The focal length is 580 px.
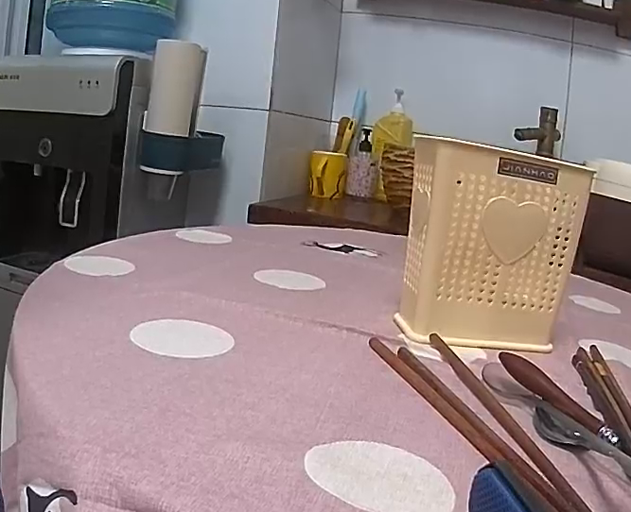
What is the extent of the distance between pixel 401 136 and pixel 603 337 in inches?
37.17

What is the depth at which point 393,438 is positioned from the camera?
0.287 m

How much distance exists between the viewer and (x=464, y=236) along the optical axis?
1.396 feet

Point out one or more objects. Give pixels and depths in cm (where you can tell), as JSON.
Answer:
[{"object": "chopsticks", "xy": [482, 428], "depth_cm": 30.1}, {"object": "water dispenser", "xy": [65, 143]}, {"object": "cream perforated utensil holder", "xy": [493, 248], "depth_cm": 43.0}]

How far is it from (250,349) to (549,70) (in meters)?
1.228

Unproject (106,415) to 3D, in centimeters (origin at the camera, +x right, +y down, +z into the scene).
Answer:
(-10.3, 7.9, 26.6)

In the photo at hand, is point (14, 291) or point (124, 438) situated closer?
point (124, 438)

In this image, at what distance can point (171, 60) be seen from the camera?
921mm

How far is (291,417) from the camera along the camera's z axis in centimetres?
29.8

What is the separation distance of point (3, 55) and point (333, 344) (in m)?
1.038

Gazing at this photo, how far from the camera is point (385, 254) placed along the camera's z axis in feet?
2.504

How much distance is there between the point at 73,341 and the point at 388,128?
44.90 inches

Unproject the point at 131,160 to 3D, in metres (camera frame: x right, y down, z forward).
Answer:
(-0.318, -0.172, 0.970)

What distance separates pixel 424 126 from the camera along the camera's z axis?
4.654 ft

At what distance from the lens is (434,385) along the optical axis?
0.353 m

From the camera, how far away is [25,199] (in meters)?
1.027

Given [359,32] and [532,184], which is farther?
[359,32]

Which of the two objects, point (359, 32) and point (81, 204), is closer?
point (81, 204)
